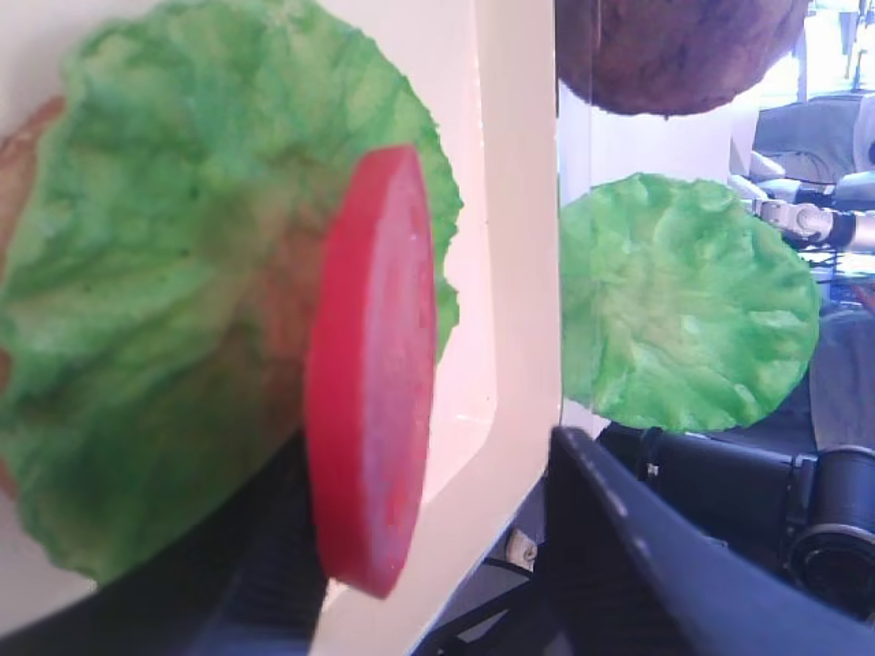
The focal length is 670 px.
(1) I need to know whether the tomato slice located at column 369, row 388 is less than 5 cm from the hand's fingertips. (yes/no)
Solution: Yes
